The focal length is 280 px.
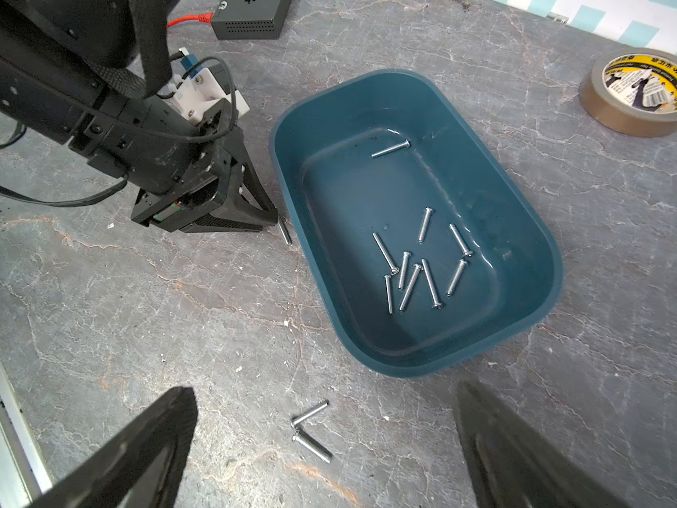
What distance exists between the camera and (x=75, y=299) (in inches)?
11.26

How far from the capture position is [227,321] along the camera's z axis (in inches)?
10.57

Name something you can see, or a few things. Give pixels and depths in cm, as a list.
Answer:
- brown tape roll (641,93): 31.1 cm
- teal storage box (539,247): 21.3 cm

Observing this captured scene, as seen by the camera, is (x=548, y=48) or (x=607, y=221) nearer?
(x=607, y=221)

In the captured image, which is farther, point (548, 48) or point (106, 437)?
point (548, 48)

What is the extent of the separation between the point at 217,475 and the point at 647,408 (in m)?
0.331

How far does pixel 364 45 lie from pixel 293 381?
411 mm

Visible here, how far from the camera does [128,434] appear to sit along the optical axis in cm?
7.1

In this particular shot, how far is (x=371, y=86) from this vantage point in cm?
29.0

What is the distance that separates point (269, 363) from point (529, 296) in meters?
0.214

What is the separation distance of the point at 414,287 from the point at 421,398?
86 millimetres

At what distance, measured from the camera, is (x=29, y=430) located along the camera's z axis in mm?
244

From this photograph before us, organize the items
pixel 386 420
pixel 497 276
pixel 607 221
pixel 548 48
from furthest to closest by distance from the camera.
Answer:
pixel 548 48
pixel 607 221
pixel 497 276
pixel 386 420

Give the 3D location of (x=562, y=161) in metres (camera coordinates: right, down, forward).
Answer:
(0.234, -0.090, 0.307)

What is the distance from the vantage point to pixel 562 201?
29.1 cm

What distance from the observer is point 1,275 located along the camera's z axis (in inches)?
11.89

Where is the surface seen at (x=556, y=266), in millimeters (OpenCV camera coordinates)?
(146, 8, 199)

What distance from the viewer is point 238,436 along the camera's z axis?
0.769ft
